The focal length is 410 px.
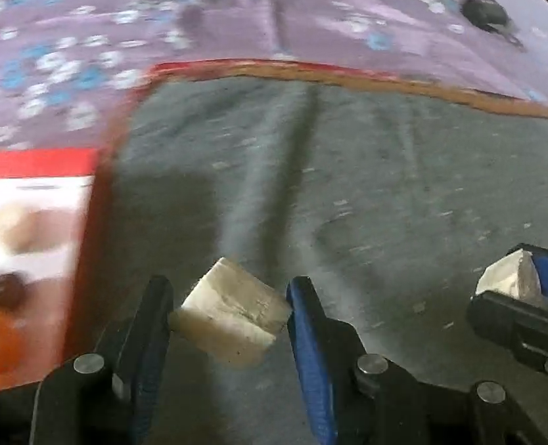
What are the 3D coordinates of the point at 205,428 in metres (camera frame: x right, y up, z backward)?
(-0.025, -0.083, -0.147)

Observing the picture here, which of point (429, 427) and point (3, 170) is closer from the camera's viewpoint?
point (429, 427)

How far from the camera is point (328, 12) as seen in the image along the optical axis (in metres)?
0.338

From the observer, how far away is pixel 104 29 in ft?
0.993

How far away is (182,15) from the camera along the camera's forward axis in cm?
31.6

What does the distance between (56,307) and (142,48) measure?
21.7 centimetres

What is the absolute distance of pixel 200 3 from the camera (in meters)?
0.334

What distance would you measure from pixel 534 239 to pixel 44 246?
28.4 cm

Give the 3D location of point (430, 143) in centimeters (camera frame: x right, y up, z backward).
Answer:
(10.5, 5.1, -25.2)

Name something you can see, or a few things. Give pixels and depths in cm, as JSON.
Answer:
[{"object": "pale cube", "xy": [231, 321], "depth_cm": 10.1}]

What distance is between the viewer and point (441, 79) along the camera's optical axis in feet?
0.953

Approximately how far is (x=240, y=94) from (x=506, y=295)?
19.9 cm

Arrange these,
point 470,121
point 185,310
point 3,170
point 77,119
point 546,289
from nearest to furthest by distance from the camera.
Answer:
point 185,310 → point 546,289 → point 3,170 → point 77,119 → point 470,121

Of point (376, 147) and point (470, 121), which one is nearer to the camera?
point (376, 147)

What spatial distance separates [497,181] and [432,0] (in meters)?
0.277

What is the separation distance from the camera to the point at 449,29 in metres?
0.361

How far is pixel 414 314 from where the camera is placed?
0.187 metres

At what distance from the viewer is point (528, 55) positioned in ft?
1.181
